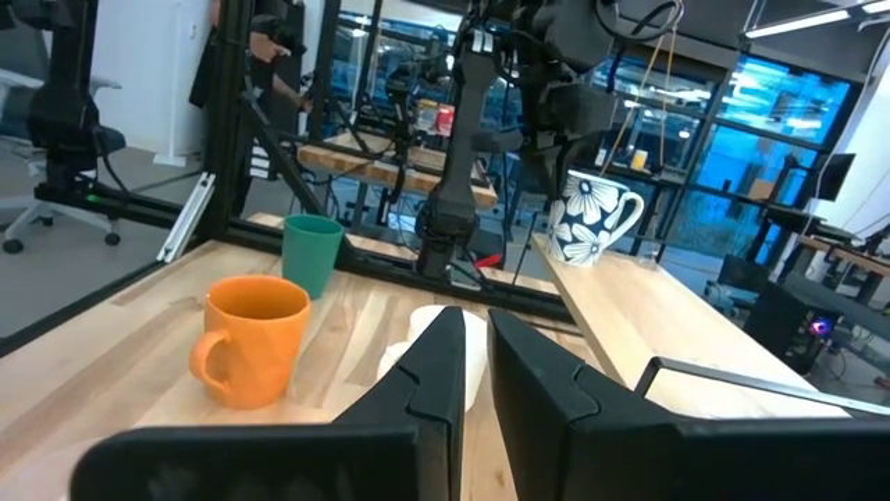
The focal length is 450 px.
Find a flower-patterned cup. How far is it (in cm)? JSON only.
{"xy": [588, 208], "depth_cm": 53.2}
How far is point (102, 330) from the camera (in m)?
0.453
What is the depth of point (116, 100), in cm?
338.7
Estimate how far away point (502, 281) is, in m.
0.837
